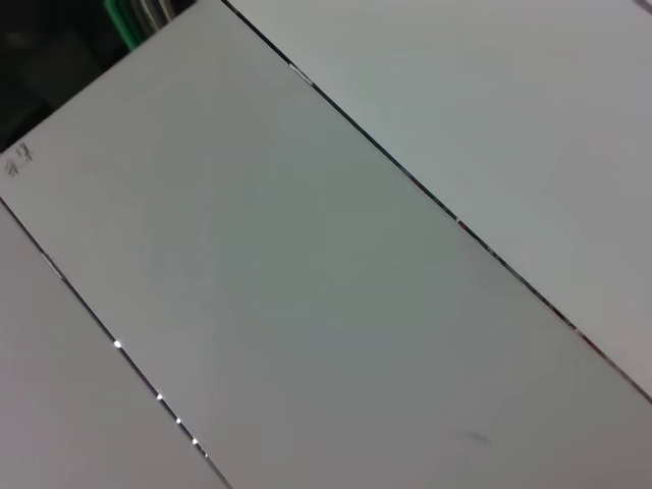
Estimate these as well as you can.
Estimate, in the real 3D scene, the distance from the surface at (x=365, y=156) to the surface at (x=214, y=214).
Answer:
7.7 in.
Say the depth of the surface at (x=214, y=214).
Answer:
29.2 in.
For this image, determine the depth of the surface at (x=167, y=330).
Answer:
27.7 in.
